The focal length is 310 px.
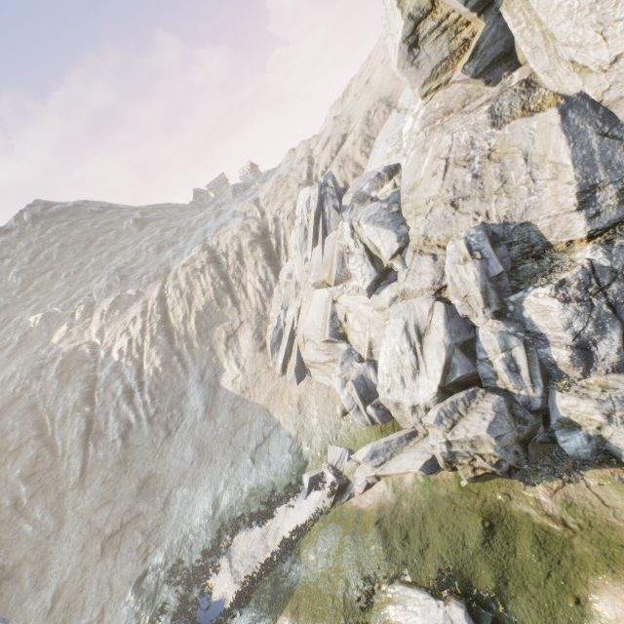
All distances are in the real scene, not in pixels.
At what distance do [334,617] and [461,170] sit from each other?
19929mm

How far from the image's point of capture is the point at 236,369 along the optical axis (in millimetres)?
30688

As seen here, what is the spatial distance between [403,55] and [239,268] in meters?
27.5

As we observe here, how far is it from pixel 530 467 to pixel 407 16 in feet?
69.4

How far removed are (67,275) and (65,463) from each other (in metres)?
54.2

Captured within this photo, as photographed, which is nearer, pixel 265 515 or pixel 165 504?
pixel 265 515

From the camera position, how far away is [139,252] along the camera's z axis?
65.6 meters

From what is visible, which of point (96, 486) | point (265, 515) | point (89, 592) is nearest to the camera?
point (265, 515)

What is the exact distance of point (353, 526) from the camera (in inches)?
554

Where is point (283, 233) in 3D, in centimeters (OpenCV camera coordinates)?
(-345, -943, 3747)

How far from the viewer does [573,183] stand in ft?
38.4

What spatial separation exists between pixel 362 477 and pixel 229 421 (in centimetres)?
1437

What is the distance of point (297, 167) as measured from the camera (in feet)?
163

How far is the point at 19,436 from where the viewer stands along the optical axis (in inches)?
1357

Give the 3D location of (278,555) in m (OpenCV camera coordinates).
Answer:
(-1.77, 12.80, 16.42)

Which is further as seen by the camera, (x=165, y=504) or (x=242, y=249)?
(x=242, y=249)

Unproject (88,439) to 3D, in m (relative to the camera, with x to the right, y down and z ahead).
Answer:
(-22.66, 12.88, 31.59)

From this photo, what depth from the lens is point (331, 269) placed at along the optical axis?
78.1ft

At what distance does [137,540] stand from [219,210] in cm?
5833

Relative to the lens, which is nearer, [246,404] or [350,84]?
[246,404]

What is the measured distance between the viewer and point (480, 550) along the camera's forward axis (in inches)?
413

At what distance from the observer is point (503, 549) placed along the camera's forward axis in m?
10.2

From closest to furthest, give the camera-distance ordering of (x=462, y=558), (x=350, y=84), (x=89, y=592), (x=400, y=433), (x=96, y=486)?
1. (x=462, y=558)
2. (x=400, y=433)
3. (x=89, y=592)
4. (x=96, y=486)
5. (x=350, y=84)
